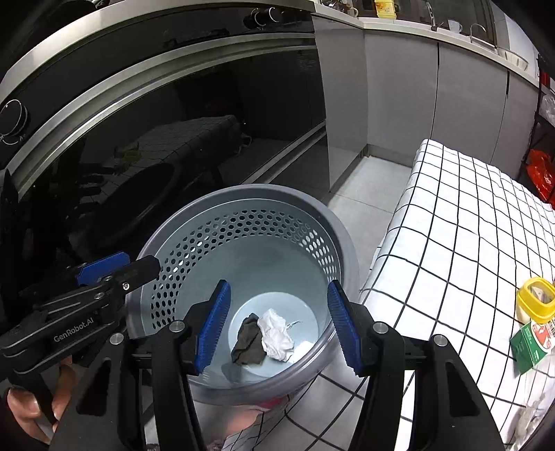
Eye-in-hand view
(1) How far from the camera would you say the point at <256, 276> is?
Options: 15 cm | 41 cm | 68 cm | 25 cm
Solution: 41 cm
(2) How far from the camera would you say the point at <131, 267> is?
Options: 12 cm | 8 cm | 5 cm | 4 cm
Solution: 12 cm
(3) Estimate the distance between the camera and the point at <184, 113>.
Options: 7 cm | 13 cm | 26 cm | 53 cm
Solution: 26 cm
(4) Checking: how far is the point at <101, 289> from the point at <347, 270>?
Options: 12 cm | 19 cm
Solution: 19 cm
